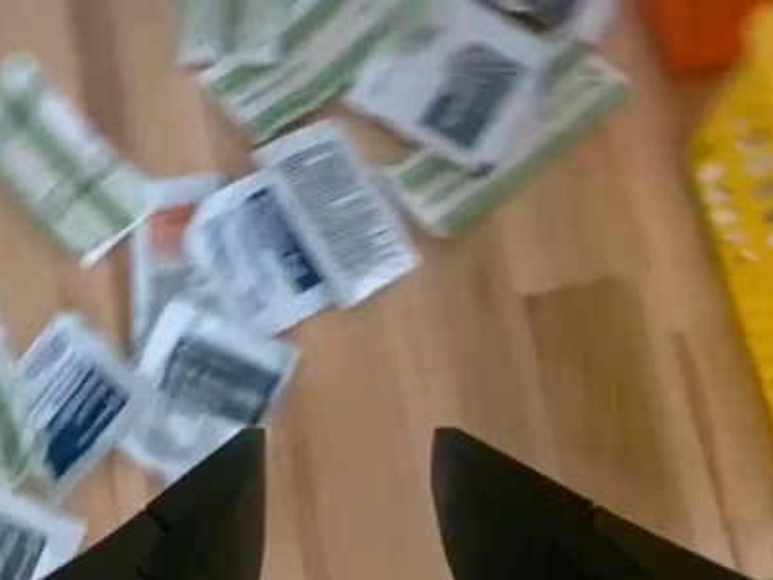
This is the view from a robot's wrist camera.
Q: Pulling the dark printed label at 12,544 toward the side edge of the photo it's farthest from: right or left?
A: right
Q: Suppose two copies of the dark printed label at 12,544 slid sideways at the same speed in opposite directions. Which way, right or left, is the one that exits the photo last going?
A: right
